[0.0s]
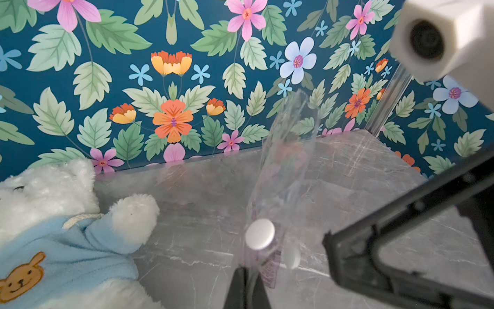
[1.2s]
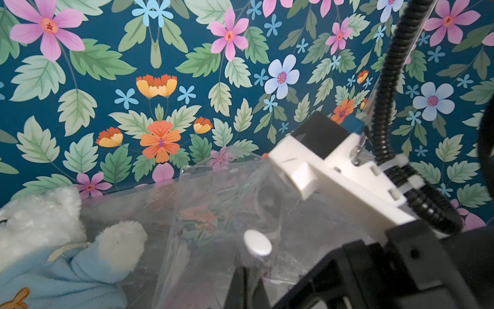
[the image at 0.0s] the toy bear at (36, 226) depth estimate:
23 centimetres
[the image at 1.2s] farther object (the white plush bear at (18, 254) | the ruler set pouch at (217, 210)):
the ruler set pouch
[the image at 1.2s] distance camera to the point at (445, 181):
59 centimetres
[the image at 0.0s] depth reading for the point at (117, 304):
21 centimetres
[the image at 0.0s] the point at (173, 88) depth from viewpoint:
39 centimetres
